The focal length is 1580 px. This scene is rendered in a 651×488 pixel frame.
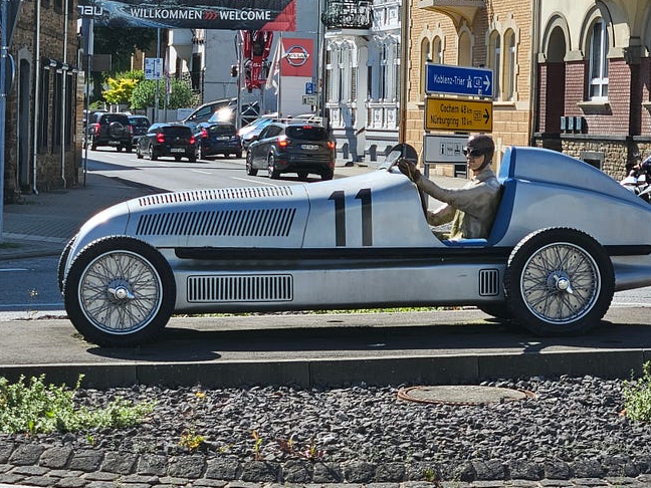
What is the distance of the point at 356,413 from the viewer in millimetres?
7723

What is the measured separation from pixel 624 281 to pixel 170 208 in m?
3.02

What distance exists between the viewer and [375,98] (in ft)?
198

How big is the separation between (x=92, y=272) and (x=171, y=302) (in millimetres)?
502

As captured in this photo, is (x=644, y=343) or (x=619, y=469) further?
(x=644, y=343)

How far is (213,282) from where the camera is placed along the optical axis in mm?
9606

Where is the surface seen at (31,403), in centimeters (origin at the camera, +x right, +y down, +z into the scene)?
(-138, 75, 741)

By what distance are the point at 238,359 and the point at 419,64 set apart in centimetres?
4555

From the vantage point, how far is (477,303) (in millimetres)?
10081

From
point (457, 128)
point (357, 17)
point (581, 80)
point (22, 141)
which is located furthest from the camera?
point (357, 17)

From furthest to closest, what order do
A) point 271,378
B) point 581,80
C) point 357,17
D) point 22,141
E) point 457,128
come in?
point 357,17 → point 581,80 → point 22,141 → point 457,128 → point 271,378

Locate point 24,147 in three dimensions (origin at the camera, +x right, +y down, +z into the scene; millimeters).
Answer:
(-6190, -1995, 32474)

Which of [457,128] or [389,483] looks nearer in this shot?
[389,483]

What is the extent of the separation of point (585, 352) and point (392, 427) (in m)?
2.11

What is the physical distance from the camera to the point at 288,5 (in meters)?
59.7

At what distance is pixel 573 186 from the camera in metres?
10.4

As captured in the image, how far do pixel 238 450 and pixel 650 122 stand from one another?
31763mm

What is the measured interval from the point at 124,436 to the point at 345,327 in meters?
3.58

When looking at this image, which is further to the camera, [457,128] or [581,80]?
[581,80]

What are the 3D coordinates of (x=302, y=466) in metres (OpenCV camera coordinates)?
(-0.09, 0.91, 6.46)

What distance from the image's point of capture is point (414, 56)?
5408cm

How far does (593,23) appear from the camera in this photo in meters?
40.7

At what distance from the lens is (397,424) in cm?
741
